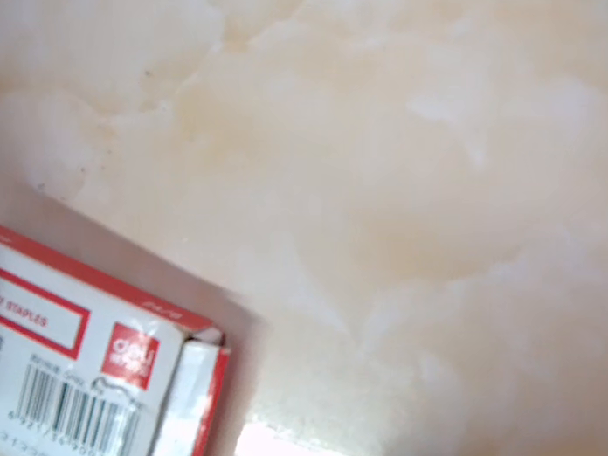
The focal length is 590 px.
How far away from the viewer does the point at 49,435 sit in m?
0.13

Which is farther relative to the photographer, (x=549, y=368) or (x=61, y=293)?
(x=61, y=293)

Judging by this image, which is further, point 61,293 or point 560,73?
point 61,293

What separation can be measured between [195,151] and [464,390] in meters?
0.07

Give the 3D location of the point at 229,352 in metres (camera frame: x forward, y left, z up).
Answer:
(0.124, 0.014, -0.024)

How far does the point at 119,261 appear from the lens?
0.14 metres

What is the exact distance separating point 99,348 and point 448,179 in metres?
0.07

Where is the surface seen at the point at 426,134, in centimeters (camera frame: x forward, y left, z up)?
(10.7, -2.3, 1.6)

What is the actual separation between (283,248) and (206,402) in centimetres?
3.1

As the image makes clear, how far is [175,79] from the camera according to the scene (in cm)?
13.0

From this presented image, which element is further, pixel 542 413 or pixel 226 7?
pixel 226 7

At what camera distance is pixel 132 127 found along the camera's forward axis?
13.4cm

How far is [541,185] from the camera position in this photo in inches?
3.87

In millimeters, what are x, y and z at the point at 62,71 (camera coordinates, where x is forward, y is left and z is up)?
(142, 51, 32)

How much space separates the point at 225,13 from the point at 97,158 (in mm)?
41

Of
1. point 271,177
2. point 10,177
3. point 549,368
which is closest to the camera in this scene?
point 549,368

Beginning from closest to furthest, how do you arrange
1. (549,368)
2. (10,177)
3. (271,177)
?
(549,368) < (271,177) < (10,177)

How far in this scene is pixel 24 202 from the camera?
146 millimetres

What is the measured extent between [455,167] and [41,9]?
99 millimetres

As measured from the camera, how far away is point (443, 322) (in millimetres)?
105

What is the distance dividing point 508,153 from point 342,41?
3.8 centimetres

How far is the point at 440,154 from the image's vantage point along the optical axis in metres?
0.11

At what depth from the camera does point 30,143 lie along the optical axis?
0.15m
